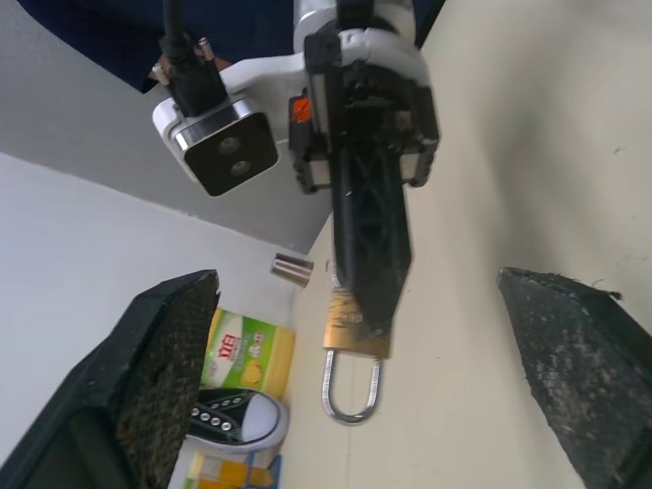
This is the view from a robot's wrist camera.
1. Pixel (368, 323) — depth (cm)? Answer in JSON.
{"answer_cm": 13.0}
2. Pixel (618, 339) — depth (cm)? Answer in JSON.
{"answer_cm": 6.3}
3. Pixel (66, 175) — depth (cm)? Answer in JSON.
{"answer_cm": 82.3}
